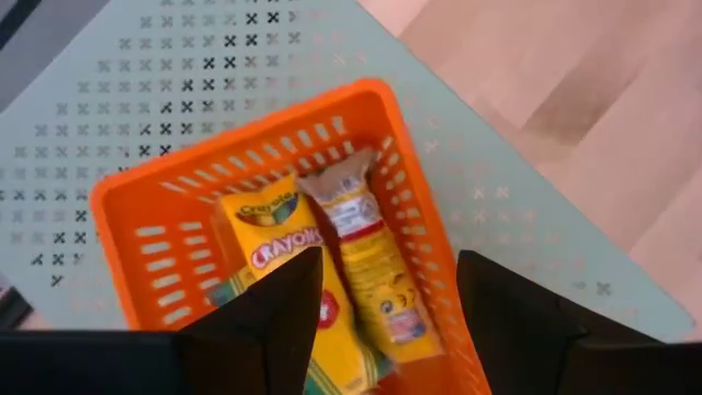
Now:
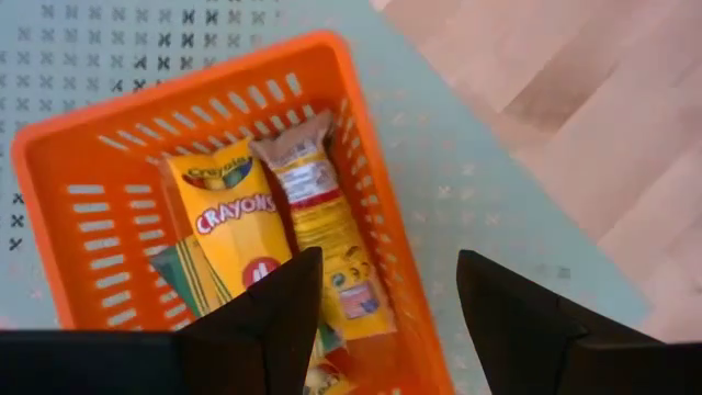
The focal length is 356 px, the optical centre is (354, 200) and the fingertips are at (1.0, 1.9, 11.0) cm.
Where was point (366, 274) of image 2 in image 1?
[412, 300]
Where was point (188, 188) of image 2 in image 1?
[241, 225]
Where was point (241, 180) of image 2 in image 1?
[290, 215]
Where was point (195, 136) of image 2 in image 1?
[245, 176]
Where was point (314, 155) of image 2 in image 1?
[359, 189]
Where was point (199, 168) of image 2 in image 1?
[249, 205]
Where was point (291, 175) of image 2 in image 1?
[338, 209]
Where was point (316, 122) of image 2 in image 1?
[359, 158]
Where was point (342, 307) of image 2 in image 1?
[392, 333]
